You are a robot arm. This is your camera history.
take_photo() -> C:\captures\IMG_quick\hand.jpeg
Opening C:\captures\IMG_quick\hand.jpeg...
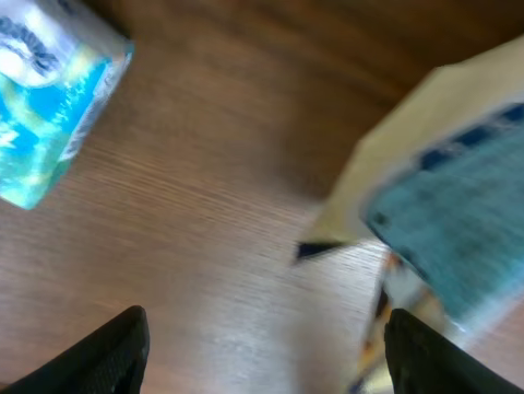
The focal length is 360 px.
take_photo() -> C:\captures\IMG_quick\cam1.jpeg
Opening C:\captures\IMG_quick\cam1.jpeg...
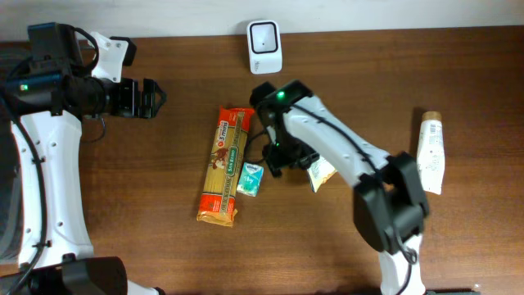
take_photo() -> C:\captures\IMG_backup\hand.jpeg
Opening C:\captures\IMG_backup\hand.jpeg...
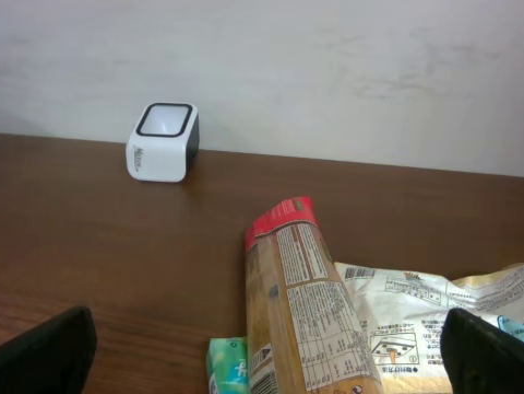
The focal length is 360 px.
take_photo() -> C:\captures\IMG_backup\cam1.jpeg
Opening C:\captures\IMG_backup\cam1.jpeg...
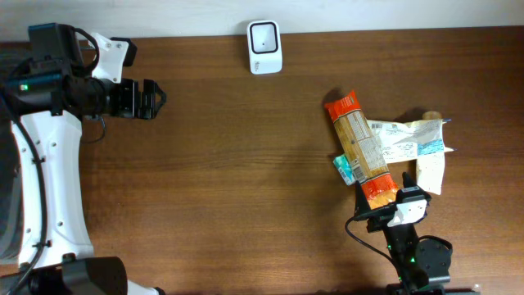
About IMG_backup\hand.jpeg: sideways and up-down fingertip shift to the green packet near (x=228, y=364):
27 millimeters left, then 139 millimeters down
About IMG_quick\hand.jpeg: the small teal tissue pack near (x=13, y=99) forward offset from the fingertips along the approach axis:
41 millimeters
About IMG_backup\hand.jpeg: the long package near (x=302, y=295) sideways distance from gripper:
25 millimeters right
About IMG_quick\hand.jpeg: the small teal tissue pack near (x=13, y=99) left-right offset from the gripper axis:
80 millimeters left
